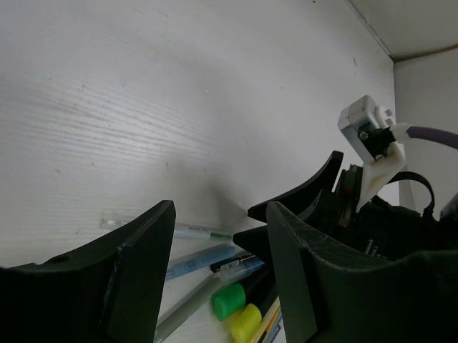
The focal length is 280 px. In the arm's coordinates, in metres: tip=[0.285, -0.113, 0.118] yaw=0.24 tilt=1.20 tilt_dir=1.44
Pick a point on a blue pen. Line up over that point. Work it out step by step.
Blue pen: at (205, 257)
Where the gripper would land: (131, 211)
Offset right in the picture ≈ 0.075 m
Offset up in the picture ≈ -0.043 m
Picture right, in the arm's axes = (cos(yaw), sin(yaw)) = (cos(0.24), sin(0.24)) = (0.971, 0.238)
Picture up, in the arm's axes = (-sin(yaw), cos(yaw)) = (-0.238, 0.971)
Move = offset right · picture right + offset up · picture up = 0.075 · (0.971, 0.238) + (-0.043) · (-0.238, 0.971) = (0.083, -0.024) m
Goal = tip + move = (0.285, -0.113) + (0.083, -0.024) = (0.368, -0.137) m
Length of the move = √(0.083² + (-0.024)²) = 0.086 m
Lined up to begin with (within 0.02 m)? 0.086 ≥ 0.02, so no
